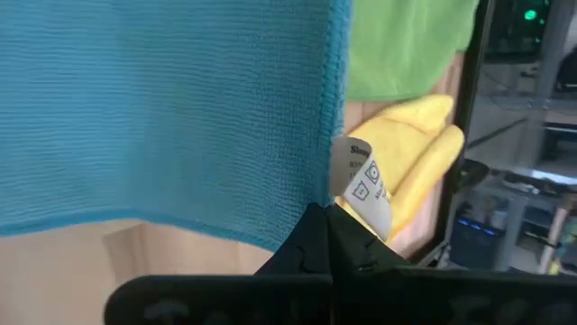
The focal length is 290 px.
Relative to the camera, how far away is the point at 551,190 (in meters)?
2.893

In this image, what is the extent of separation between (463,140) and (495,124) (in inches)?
126.25

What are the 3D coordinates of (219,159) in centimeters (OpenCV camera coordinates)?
(-3.3, -0.3, 13.9)

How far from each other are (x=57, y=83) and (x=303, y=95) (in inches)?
3.99

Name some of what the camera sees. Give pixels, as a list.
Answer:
- white label (366, 184)

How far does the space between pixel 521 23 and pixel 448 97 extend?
260.8 centimetres

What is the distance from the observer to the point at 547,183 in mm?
2996

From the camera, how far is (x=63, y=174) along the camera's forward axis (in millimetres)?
128

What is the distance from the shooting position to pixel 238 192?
137mm

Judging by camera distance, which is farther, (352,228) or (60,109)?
(60,109)

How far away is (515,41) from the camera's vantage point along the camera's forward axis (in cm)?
227.4

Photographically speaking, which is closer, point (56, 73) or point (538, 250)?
point (56, 73)

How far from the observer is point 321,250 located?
69mm

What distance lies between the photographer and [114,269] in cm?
17.7

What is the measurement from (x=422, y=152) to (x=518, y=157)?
370.6cm

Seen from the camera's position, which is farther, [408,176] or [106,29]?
[408,176]

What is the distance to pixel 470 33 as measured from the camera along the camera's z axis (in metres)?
0.408

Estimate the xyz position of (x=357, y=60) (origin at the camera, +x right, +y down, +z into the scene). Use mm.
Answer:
(63, -98, 274)
